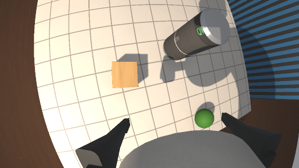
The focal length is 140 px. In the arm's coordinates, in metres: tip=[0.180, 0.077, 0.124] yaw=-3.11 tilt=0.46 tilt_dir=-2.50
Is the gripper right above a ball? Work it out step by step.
Ball: at (204, 118)
Where the gripper would land: (145, 104)
Gap right in the picture ≈ 0.107 m
Gap up in the picture ≈ -0.034 m
Picture right, in the arm's axes = (cos(yaw), sin(yaw)) = (cos(-3.11), sin(-3.11)) = (-1.000, -0.032)
Picture up, in the arm's axes = (-sin(yaw), cos(yaw)) = (0.032, -1.000)
Move = gap right · picture right + gap up · picture up = 0.107 · (-1.000, -0.032) + (-0.034) · (0.032, -1.000) = (-0.108, 0.031) m
New position = tip + move = (0.180, 0.077) + (-0.108, 0.031) = (0.072, 0.108) m
Length of the move = √((-0.108)² + 0.031²) = 0.112 m
Lined up (within 0.02 m)? 0.112 ≥ 0.02, so no
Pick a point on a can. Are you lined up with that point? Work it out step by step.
Can: at (197, 35)
Where the gripper would land: (145, 104)
Gap right in the picture ≈ 0.042 m
Gap up in the picture ≈ 0.098 m
Picture right, in the arm's axes = (cos(yaw), sin(yaw)) = (cos(-3.11), sin(-3.11)) = (-1.000, -0.032)
Picture up, in the arm's axes = (-sin(yaw), cos(yaw)) = (0.032, -1.000)
Move = gap right · picture right + gap up · picture up = 0.042 · (-1.000, -0.032) + 0.098 · (0.032, -1.000) = (-0.039, -0.099) m
New position = tip + move = (0.180, 0.077) + (-0.039, -0.099) = (0.141, -0.022) m
Length of the move = √((-0.039)² + (-0.099)²) = 0.106 m
Lined up (within 0.02 m)? 0.106 ≥ 0.02, so no
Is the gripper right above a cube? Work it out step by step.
Cube: at (124, 74)
Where the gripper would land: (145, 104)
Gap right in the picture ≈ -0.040 m
Gap up in the picture ≈ 0.055 m
Picture right, in the arm's axes = (cos(yaw), sin(yaw)) = (cos(-3.11), sin(-3.11)) = (-1.000, -0.032)
Picture up, in the arm's axes = (-sin(yaw), cos(yaw)) = (0.032, -1.000)
Move = gap right · picture right + gap up · picture up = -0.040 · (-1.000, -0.032) + 0.055 · (0.032, -1.000) = (0.042, -0.054) m
New position = tip + move = (0.180, 0.077) + (0.042, -0.054) = (0.222, 0.023) m
Length of the move = √(0.042² + (-0.054)²) = 0.068 m
Lined up (within 0.02 m)? 0.068 ≥ 0.02, so no
